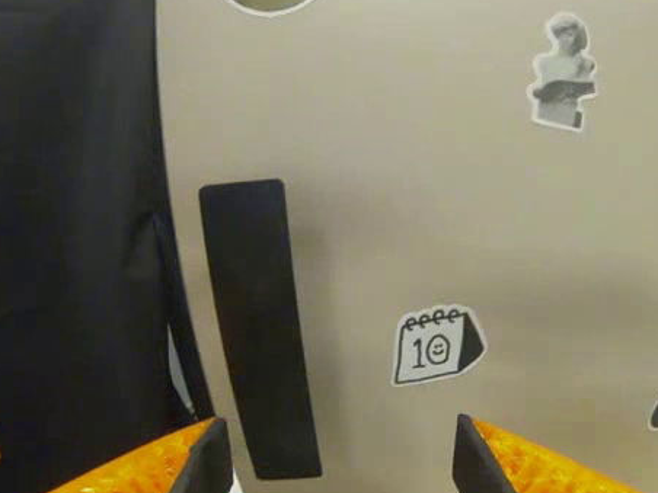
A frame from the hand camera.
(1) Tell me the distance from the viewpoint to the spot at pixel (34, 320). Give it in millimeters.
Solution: 787
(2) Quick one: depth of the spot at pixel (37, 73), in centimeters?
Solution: 77.3
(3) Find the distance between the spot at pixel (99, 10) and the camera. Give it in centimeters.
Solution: 86.7
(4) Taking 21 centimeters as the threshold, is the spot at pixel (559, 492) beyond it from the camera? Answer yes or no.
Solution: No.
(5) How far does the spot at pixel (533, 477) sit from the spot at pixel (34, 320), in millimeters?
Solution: 947
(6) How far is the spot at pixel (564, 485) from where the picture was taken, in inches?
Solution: 3.6
